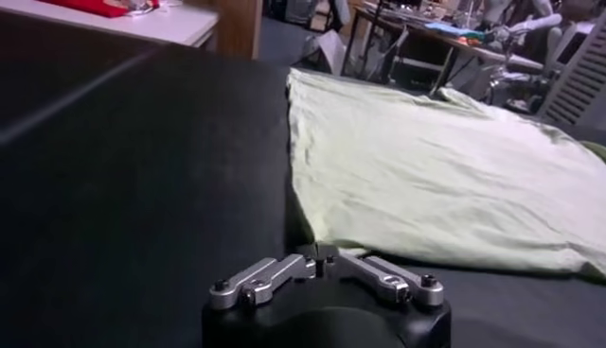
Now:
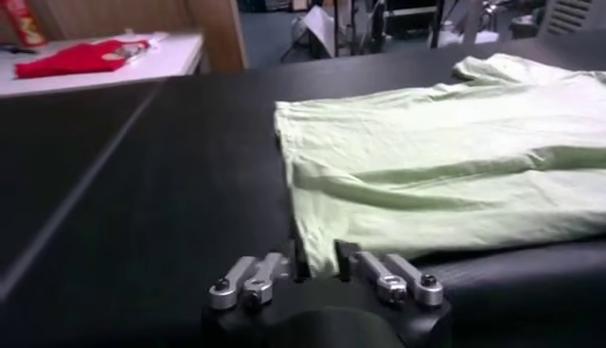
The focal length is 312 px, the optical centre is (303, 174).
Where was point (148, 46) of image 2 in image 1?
[156, 6]
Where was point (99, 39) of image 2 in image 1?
out of view
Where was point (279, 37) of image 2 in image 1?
[290, 48]
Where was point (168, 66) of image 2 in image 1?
[173, 33]
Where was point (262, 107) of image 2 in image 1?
[268, 102]
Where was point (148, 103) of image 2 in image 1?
[139, 60]
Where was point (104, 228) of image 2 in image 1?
[28, 187]
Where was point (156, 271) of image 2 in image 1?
[80, 267]
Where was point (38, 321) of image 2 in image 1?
out of view
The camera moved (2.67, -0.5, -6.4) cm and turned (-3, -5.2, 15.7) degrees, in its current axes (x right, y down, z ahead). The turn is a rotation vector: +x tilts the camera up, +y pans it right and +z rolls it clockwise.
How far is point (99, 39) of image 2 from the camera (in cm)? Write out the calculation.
Same point in image 1: out of view, so can't triangulate
Estimated depth ≈ 109.8 cm
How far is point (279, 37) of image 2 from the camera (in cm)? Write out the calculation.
Same point in image 1: (290, 48)
Lens distortion: small
With the camera's turn undone = (290, 48) rotated by (3, 5.2, -15.7) degrees = (282, 34)
Disparity in x = 282 - 279 = 3 px, too small to triangulate
Estimated depth ≈ 429.7 cm
